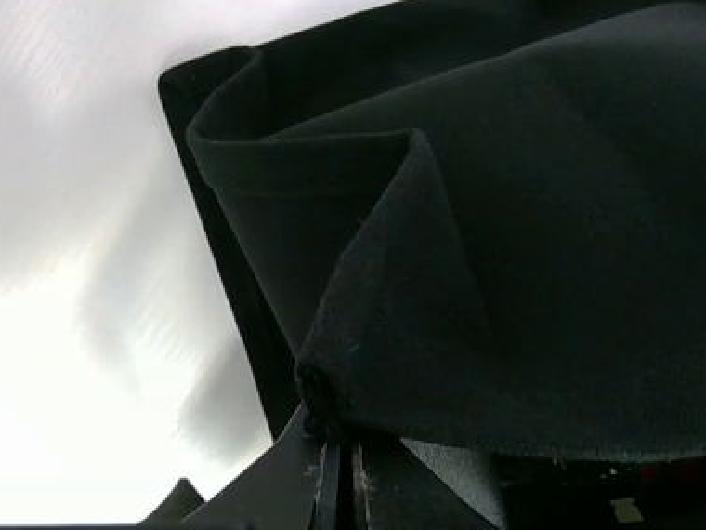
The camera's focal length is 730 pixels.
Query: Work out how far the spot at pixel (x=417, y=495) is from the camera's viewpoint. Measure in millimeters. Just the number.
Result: 91
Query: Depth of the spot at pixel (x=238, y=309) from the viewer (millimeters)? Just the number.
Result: 327
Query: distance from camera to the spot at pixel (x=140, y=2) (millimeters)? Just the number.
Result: 280
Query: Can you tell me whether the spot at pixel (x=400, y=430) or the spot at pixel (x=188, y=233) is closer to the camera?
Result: spot at pixel (x=400, y=430)
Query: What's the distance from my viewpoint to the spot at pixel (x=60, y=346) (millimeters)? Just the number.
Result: 297
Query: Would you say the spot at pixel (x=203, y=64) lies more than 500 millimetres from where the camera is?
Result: no
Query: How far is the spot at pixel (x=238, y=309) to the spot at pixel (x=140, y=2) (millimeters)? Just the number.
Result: 132
